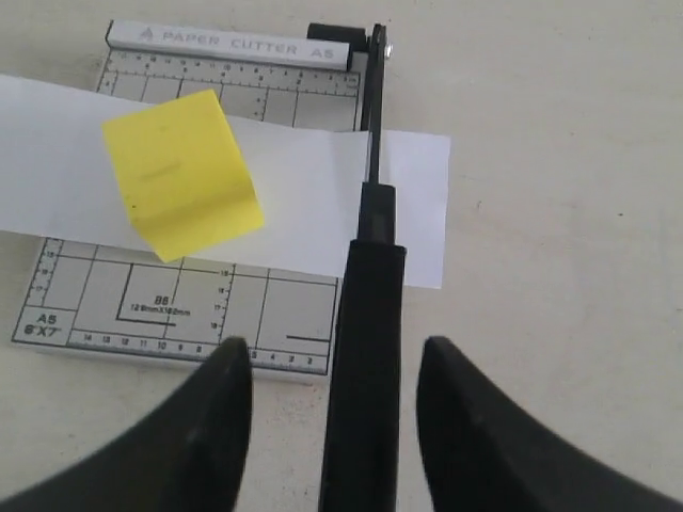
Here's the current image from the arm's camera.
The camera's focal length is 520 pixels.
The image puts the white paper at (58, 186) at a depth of 320 millimeters.
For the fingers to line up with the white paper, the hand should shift 167 millimeters to the left.
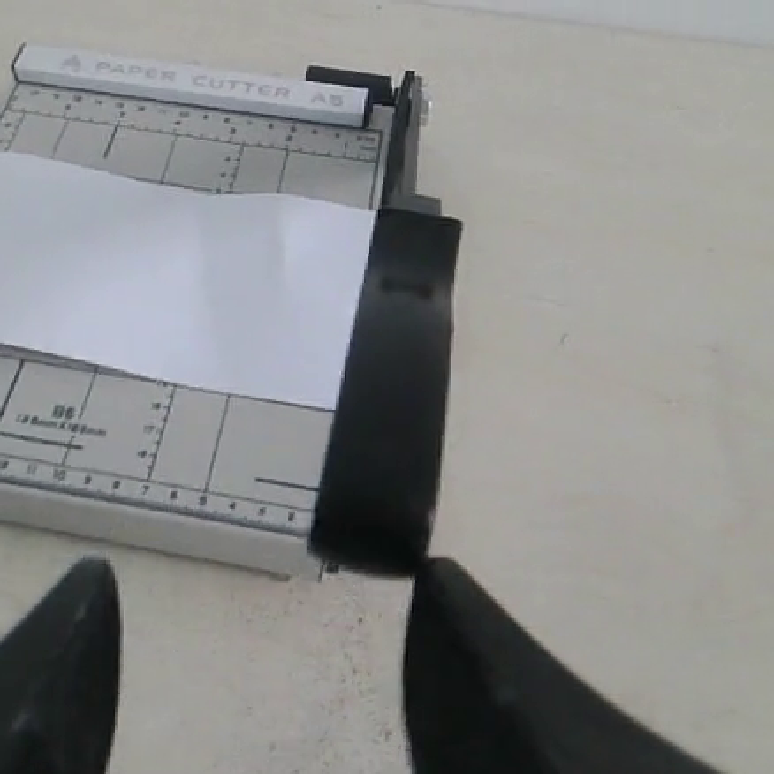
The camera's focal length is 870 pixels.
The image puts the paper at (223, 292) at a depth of 340 millimeters.
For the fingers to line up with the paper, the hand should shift 13 millimeters to the left.
